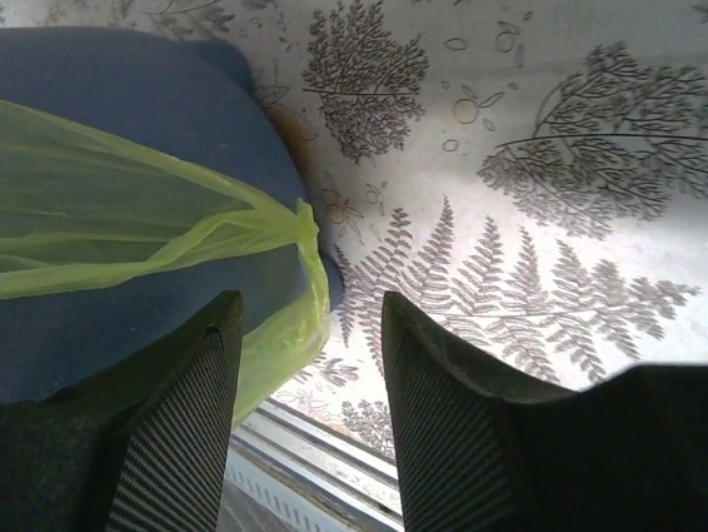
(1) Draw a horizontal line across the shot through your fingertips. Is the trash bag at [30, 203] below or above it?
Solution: above
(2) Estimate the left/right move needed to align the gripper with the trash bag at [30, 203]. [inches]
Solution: left by 2.9
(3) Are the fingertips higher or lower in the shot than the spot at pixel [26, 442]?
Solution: higher
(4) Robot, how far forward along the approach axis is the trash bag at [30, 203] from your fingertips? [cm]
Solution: 0.9
